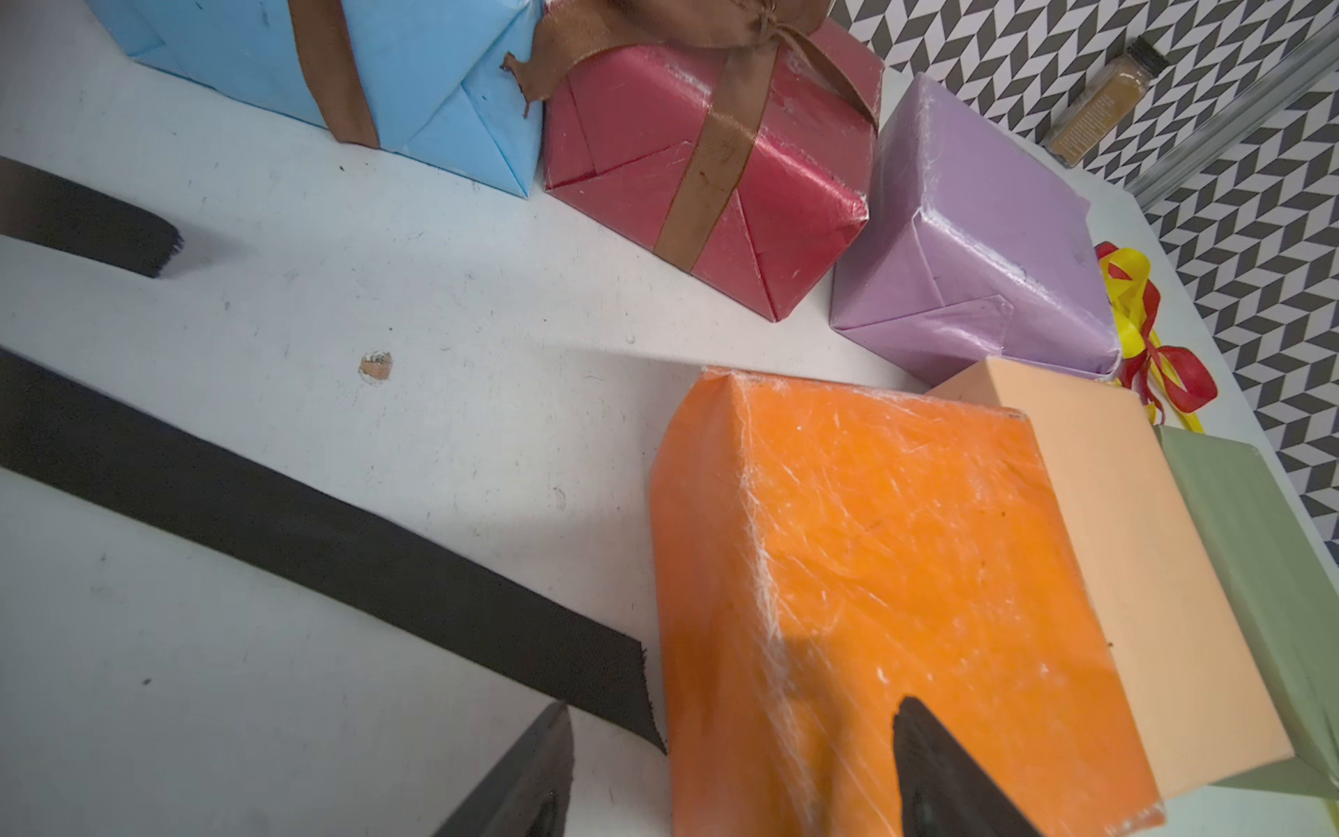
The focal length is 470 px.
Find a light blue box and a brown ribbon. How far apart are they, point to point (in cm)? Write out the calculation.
Light blue box: at (429, 47), depth ≈ 16.6 cm
Brown ribbon: at (323, 44), depth ≈ 16.2 cm
Offset across the image ≈ 3.4 cm
Depth offset = 16.6 - 16.2 = 0.4 cm
Straight-line distance = √(offset across the image² + depth offset²) = √(3.4² + 0.4²) = 3.4 cm
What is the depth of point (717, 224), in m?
0.215
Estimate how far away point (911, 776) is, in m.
0.079
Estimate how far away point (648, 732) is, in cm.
15.8
